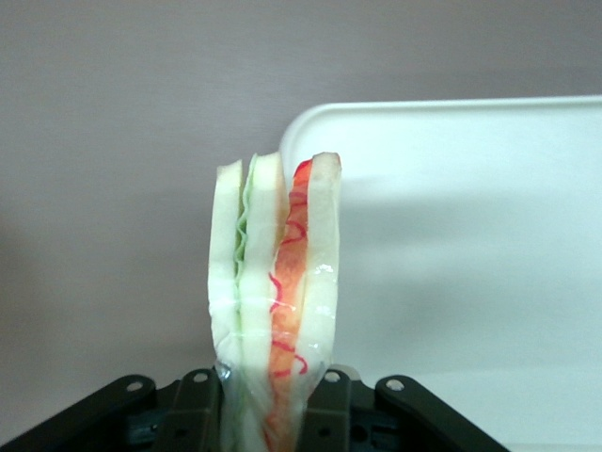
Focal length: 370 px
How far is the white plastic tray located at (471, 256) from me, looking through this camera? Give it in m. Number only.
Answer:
0.245
